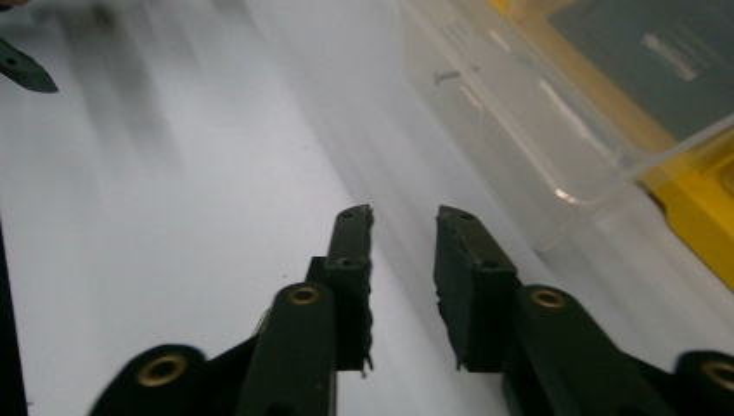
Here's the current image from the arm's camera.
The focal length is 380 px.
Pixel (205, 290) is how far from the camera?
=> 191 millimetres
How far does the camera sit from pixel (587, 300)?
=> 171 millimetres
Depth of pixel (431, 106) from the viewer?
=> 219 millimetres
